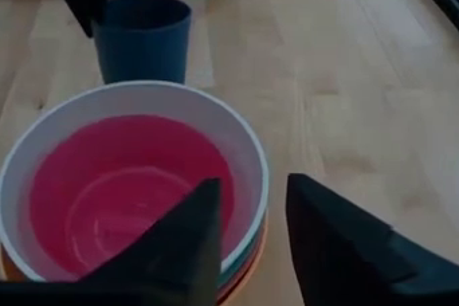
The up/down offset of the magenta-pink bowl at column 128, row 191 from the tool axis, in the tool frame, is 100 mm down.
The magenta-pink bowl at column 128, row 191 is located 212 mm from the end effector's fingertips.
